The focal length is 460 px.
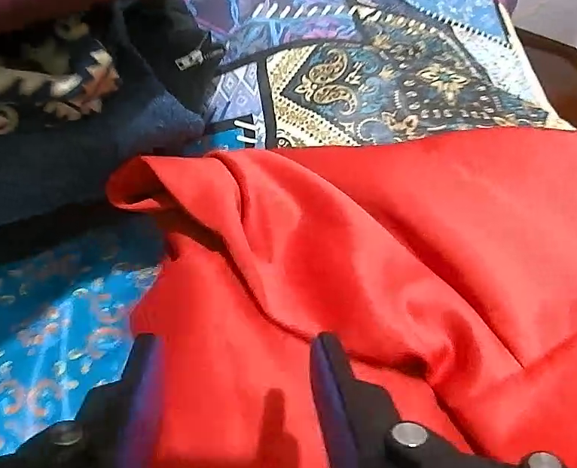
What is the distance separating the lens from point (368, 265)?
198 mm

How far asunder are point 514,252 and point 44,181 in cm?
21.9

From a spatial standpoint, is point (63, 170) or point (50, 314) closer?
point (63, 170)

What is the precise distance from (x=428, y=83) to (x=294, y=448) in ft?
0.753

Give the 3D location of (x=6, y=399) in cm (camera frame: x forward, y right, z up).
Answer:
(19.6, -14.4, -8.7)

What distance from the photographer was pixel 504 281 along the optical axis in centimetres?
20.3

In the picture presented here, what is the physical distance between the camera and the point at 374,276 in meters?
0.197

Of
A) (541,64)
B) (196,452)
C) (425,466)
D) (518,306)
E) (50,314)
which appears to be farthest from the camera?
(541,64)

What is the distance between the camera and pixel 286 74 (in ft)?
0.937

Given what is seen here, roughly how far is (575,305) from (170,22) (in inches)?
11.75

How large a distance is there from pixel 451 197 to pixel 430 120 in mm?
71

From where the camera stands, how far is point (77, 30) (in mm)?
125

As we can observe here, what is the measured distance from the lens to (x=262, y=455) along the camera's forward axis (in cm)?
16.0

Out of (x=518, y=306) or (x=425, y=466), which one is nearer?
(x=425, y=466)

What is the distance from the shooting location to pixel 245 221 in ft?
0.664

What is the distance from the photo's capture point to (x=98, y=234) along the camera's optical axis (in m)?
0.260

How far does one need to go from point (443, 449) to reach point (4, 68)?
151 millimetres

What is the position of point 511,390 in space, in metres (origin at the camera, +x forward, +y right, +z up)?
(0.182, 0.101, -0.069)

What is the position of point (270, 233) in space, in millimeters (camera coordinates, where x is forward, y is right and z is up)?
(207, -8, 0)

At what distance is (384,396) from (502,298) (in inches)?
5.29

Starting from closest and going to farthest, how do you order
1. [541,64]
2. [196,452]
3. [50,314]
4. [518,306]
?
[196,452] < [518,306] < [50,314] < [541,64]

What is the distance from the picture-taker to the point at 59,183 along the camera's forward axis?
0.582 ft

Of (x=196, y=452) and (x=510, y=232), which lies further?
(x=510, y=232)
